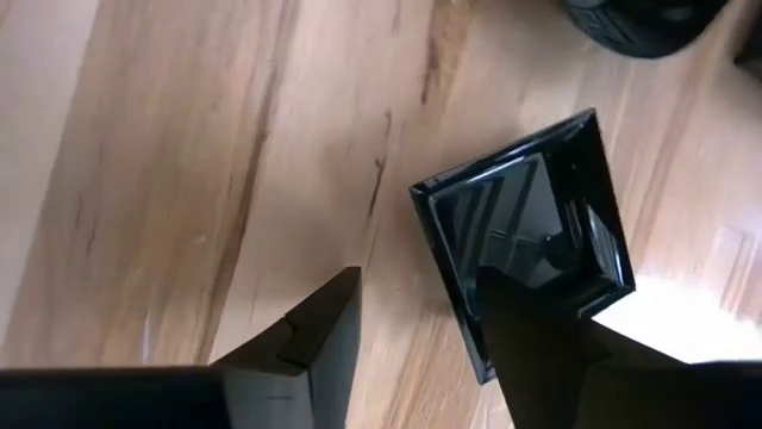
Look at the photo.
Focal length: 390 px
Q1. Tell me whether the small square plate at x=523, y=243 is left or right of the end effector.
A1. Right.

